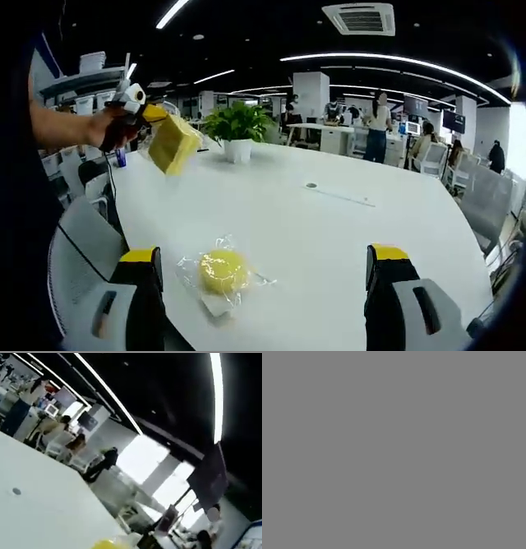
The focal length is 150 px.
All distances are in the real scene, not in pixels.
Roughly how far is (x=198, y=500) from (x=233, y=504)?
3.653 metres

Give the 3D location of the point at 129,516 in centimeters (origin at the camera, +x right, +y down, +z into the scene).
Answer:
(-0.8, 102.3, 221.2)

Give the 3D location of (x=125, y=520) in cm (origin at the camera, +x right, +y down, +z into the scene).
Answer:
(-7.3, 107.6, 213.6)

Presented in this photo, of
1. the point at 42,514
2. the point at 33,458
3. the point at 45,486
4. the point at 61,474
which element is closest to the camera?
the point at 42,514

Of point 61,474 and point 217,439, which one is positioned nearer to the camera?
point 61,474

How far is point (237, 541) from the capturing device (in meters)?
2.710

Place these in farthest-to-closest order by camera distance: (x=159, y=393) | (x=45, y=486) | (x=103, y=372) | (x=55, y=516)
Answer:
(x=103, y=372), (x=159, y=393), (x=45, y=486), (x=55, y=516)

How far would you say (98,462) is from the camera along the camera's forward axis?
3.841m

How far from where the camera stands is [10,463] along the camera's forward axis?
530 millimetres

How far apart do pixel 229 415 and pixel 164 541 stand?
2176mm

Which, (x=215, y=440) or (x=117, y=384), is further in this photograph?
(x=117, y=384)

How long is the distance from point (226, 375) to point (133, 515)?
2461 millimetres

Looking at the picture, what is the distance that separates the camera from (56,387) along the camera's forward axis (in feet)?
18.760

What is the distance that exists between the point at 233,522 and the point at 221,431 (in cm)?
291.3

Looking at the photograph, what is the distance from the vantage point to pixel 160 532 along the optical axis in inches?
37.60

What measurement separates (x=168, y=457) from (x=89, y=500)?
4406 millimetres

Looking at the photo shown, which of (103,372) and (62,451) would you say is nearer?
(62,451)

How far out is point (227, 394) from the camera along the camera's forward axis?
1728 mm

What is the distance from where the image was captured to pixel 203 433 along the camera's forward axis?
10.217 ft

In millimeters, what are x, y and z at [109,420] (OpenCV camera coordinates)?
(-949, -1401, 6687)

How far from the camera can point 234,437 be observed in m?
2.291

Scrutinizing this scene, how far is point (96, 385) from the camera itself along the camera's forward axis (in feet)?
15.586

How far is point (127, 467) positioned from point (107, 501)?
381.1 cm
